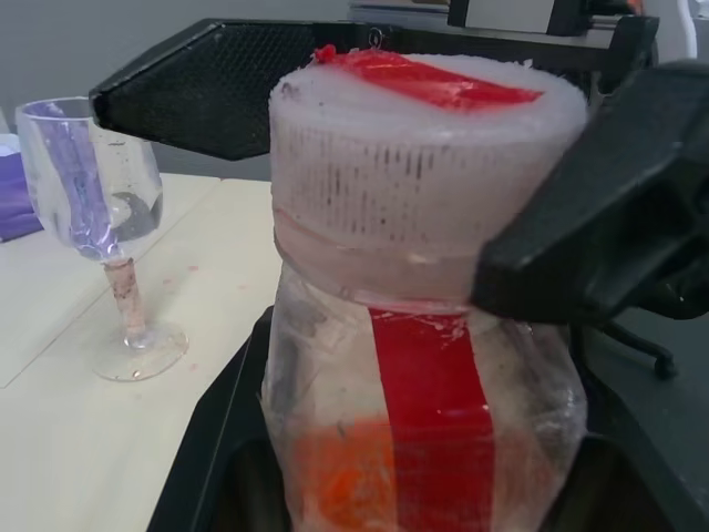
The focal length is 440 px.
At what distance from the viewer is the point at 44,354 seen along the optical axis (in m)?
0.324

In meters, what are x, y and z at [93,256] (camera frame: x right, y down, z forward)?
(-0.161, -0.008, 0.269)

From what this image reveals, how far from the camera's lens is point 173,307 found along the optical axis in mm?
379

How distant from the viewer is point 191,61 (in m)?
0.075

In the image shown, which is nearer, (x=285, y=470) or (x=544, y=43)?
(x=285, y=470)

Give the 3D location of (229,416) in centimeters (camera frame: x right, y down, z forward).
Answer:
(-1.7, 2.1, 6.1)

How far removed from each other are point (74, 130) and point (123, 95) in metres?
0.188

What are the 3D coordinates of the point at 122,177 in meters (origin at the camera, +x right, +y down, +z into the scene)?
(-0.131, -0.052, 0.247)

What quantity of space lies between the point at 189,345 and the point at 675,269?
0.337 m

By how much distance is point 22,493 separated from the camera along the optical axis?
23.6cm

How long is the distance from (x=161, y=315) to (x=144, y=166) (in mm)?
154

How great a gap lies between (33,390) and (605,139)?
0.360 m

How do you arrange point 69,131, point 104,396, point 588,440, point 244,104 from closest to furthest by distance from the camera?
1. point 588,440
2. point 244,104
3. point 69,131
4. point 104,396

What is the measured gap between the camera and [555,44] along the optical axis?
9.1 cm

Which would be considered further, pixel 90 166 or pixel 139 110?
pixel 90 166

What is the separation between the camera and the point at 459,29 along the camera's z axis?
98 millimetres

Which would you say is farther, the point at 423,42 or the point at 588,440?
the point at 423,42

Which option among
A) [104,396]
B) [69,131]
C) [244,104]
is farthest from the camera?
[104,396]

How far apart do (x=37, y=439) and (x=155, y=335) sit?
10.2 cm

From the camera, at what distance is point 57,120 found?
21.9 cm

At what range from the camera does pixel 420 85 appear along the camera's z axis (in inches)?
2.40

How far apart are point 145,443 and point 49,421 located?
0.067m

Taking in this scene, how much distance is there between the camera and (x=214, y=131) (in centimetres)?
8.1
